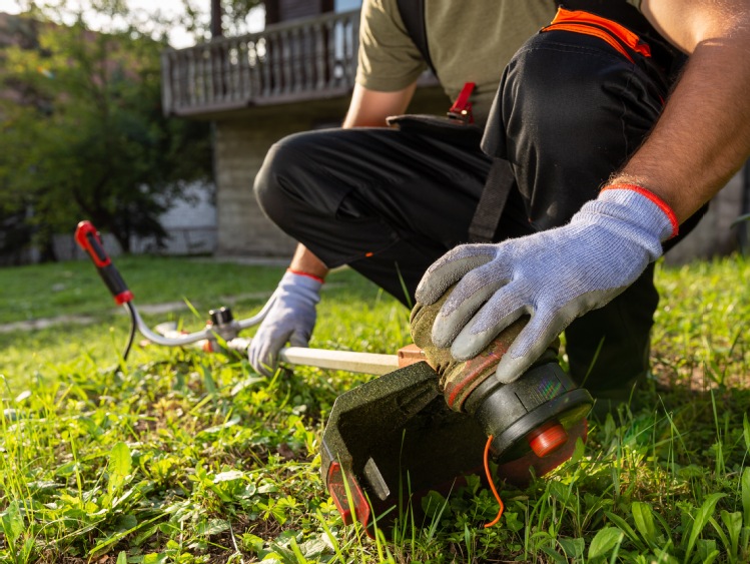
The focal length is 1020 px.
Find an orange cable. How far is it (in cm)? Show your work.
Pixel: (492, 484)
Edge pixels: (487, 438), (497, 522)
Apparent span = √((497 - 487)² + (522 - 438)²) = 85 px
Actual span ≈ 7.6 cm
Distance from the camera = focal length × actual span / apparent span = 1020 × 7.6 / 85 = 91.2 cm
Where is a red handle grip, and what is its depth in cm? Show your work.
Pixel: (102, 261)
Edge pixels: (79, 223), (125, 302)
Apparent span = √((125 - 79)² + (302 - 223)²) = 91 px
Actual span ≈ 14.3 cm
Distance from the camera = focal length × actual span / apparent span = 1020 × 14.3 / 91 = 160.3 cm
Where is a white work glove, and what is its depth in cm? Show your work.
Pixel: (546, 276)
Edge pixels: (432, 335), (672, 212)
Apparent span = √((672 - 432)² + (335 - 212)²) = 270 px
Actual span ≈ 23.9 cm
Distance from the camera = focal length × actual span / apparent span = 1020 × 23.9 / 270 = 90.3 cm
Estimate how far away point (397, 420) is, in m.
1.00
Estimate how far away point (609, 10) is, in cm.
113.7
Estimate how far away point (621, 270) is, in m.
0.92
